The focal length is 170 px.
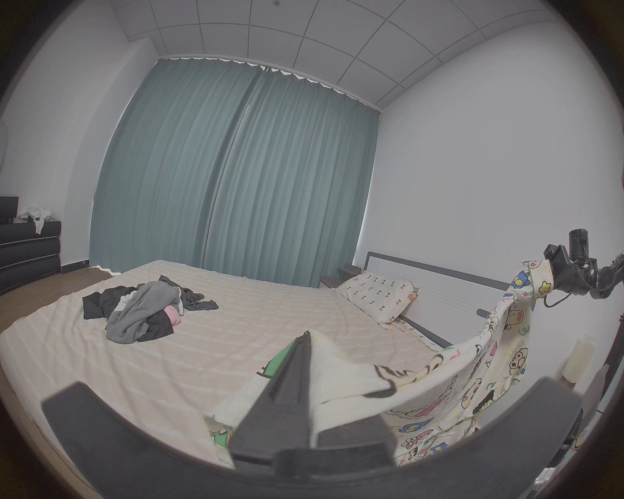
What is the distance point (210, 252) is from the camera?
1.539 meters

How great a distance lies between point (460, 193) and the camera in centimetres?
85.9

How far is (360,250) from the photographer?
1946 millimetres

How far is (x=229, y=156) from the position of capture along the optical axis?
148.2 cm

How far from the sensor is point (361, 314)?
3.638 ft

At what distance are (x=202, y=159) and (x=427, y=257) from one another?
2.200 meters

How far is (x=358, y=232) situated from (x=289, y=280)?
1008 millimetres

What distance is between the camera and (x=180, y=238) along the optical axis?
4.693 ft

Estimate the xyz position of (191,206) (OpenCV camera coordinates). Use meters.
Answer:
(-1.183, -0.429, 1.429)

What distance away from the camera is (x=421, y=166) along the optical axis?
3.979ft

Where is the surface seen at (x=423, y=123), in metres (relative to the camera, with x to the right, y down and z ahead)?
(1.080, -1.197, 1.179)

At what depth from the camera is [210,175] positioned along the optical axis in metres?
1.452

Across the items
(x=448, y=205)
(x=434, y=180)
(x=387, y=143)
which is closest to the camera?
(x=448, y=205)

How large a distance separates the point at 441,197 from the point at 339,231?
113.5 cm

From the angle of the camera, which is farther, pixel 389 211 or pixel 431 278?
pixel 389 211

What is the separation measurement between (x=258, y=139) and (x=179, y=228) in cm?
121.7

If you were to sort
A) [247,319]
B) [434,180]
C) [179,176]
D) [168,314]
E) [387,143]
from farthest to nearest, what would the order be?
1. [387,143]
2. [179,176]
3. [434,180]
4. [247,319]
5. [168,314]

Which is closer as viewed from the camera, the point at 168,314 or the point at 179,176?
the point at 168,314

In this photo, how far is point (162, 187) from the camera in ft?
4.306

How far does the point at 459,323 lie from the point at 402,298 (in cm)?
41.4

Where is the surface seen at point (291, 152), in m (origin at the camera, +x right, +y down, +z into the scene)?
(-0.213, -1.051, 1.662)

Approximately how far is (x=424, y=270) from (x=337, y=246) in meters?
1.065

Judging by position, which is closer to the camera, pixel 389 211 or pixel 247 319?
pixel 247 319
